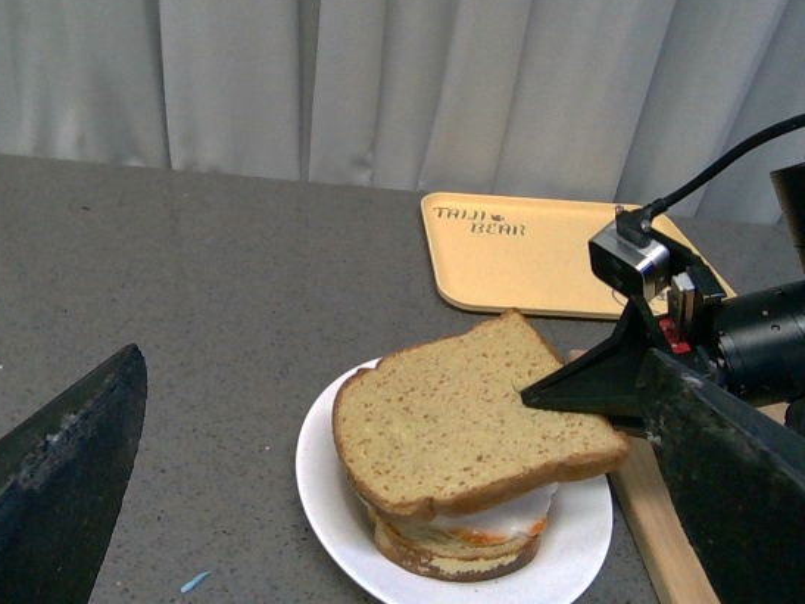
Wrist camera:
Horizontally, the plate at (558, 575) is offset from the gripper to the right.
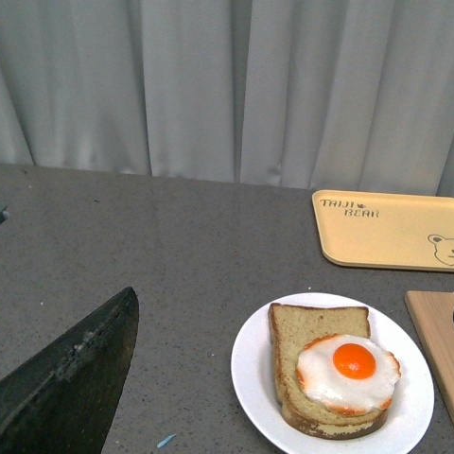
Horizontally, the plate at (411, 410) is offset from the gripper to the right.
